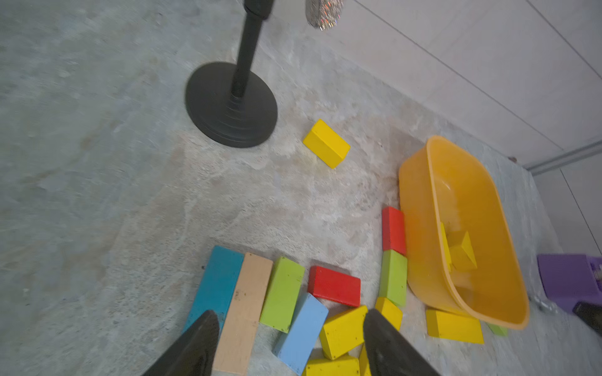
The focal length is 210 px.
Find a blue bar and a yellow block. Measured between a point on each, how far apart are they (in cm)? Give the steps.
Blue bar: pixel (222, 270), depth ≈ 18.3 cm
Yellow block: pixel (324, 143), depth ≈ 26.9 cm
Offset across the image ≈ 16.1 cm
Depth offset = 26.9 - 18.3 = 8.6 cm
Total distance = √(offset across the image² + depth offset²) = √(16.1² + 8.6²) = 18.3 cm
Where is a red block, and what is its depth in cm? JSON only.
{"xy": [335, 286], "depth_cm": 22.0}
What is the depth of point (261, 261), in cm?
19.9
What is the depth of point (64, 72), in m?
0.199
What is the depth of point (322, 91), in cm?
33.9
